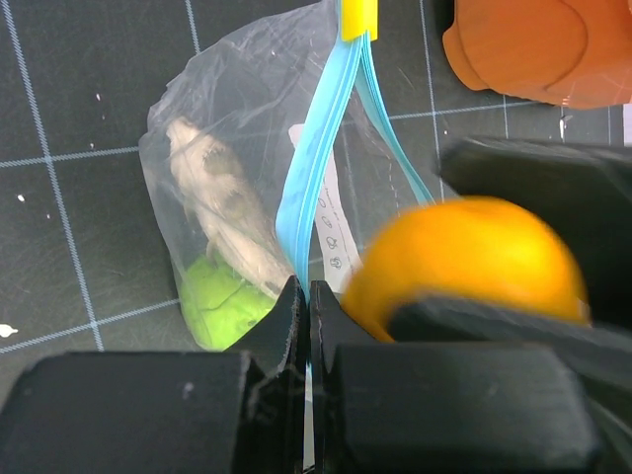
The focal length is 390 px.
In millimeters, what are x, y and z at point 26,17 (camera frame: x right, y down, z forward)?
(-170, -129, 224)

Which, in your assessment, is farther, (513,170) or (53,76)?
(53,76)

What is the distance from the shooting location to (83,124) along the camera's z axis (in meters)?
0.24

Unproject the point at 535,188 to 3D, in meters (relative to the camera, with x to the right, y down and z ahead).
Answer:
(0.061, -0.014, 0.108)

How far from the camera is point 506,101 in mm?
417

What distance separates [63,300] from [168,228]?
0.256 feet

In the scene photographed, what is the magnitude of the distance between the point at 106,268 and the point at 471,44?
0.35 m

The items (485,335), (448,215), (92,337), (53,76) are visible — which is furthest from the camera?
(92,337)

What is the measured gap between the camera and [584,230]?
0.363 feet

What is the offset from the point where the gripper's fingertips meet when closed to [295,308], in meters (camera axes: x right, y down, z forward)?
(-0.003, 0.001, -0.041)

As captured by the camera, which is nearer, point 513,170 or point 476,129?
point 513,170

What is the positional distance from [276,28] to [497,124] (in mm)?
258

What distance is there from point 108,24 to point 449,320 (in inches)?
10.92

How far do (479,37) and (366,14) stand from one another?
26.3 centimetres

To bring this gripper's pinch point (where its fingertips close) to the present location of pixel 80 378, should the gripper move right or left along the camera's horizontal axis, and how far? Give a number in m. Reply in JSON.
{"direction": "left", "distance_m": 0.017}

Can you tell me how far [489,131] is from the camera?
0.41 meters

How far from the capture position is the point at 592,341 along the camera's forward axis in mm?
65

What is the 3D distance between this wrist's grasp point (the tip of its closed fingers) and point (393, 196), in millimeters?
230

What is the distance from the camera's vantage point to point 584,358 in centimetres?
6.4

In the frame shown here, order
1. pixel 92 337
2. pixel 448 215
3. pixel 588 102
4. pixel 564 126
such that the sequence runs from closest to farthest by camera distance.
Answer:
pixel 448 215 → pixel 92 337 → pixel 588 102 → pixel 564 126

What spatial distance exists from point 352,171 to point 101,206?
19.7cm

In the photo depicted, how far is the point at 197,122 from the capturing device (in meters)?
0.27

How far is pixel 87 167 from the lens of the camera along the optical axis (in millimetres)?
244

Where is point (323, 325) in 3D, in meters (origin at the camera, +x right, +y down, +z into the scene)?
(0.002, 0.021, 0.094)

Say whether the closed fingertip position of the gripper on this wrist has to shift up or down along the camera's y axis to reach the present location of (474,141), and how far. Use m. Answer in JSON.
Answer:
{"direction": "up", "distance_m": 0.045}

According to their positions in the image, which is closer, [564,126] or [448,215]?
[448,215]

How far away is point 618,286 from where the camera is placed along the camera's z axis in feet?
0.39
